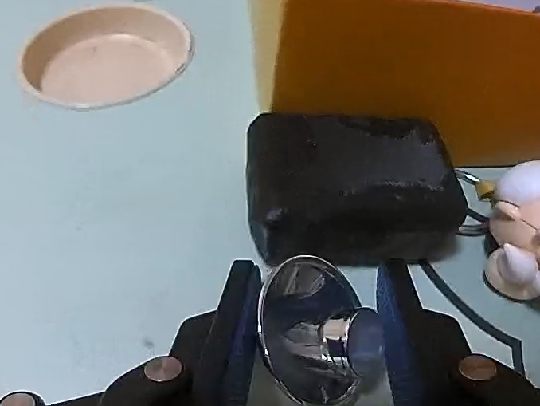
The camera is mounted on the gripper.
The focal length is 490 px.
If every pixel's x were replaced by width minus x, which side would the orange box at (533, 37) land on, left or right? Left
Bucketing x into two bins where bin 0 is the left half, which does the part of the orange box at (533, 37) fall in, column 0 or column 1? Column 1
